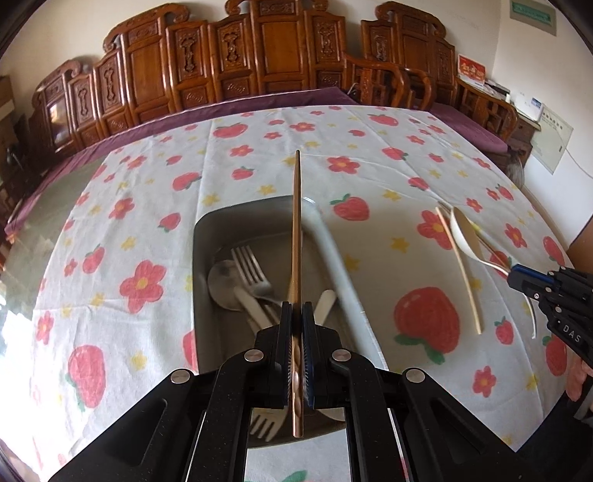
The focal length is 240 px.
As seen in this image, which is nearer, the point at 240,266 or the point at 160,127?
the point at 240,266

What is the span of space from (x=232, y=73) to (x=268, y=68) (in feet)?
0.607

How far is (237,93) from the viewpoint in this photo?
1.015 metres

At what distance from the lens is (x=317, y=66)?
98.4 cm

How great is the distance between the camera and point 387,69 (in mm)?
653

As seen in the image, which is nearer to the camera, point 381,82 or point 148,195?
point 148,195

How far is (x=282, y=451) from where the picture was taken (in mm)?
133

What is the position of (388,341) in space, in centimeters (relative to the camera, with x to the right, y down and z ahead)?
(8.5, 9.2, 19.3)

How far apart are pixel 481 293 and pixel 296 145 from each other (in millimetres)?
384

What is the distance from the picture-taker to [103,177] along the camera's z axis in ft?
1.335

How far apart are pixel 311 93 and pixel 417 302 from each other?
1107 mm

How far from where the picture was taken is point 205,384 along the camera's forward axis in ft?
0.221

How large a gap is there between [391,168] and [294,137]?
0.650 feet

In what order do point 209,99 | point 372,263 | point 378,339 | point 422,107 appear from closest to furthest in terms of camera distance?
point 378,339 < point 372,263 < point 422,107 < point 209,99

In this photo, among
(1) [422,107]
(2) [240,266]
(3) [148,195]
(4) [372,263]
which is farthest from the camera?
(1) [422,107]

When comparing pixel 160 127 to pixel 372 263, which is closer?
pixel 372 263

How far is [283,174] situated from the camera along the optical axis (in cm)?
35.5

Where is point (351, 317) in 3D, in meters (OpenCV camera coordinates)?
(0.045, 0.062, 0.183)

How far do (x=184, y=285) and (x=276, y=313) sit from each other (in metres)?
0.108

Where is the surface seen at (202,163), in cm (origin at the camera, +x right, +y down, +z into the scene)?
(-17.2, -14.3, 39.2)

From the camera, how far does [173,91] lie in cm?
92.1

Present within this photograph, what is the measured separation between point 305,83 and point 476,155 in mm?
938

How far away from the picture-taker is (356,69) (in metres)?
0.895
